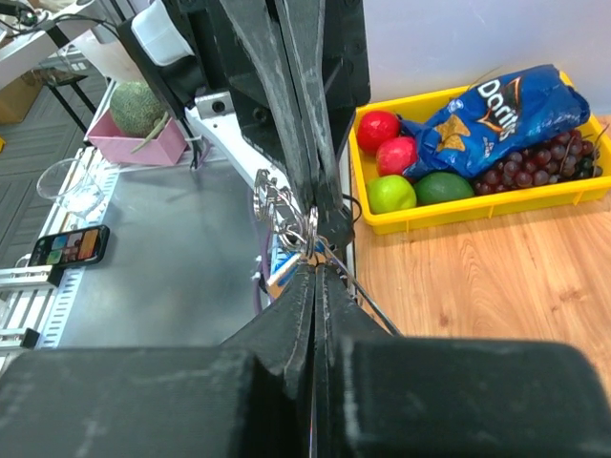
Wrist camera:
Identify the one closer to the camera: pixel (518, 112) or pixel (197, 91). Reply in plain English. Pixel (197, 91), I think.
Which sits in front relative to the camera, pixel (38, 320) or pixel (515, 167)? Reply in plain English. Pixel (515, 167), I think.
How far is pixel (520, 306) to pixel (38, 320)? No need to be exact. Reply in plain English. It comes to 0.74m.
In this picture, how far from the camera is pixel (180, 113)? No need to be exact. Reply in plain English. 0.51m or so.
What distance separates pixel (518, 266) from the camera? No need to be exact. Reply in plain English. 0.56m or so.
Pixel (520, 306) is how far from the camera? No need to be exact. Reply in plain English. Approximately 0.53m.
